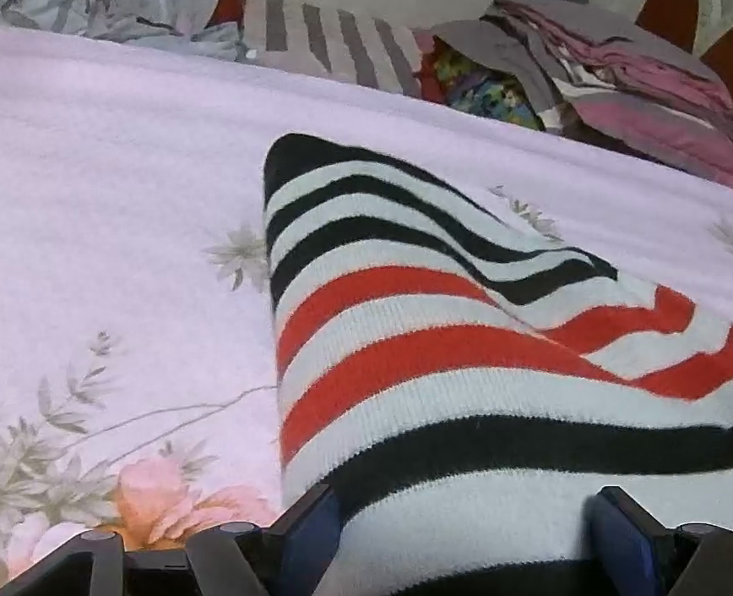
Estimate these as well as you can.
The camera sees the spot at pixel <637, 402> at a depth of eighteen centimetres.
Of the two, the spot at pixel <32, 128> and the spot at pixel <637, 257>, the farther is the spot at pixel <637, 257>.
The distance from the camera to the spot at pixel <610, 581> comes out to twelve centimetres.
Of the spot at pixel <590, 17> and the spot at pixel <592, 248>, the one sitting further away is the spot at pixel <590, 17>.
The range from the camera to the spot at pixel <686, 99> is one hundred centimetres.
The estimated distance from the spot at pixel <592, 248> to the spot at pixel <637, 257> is four centimetres.
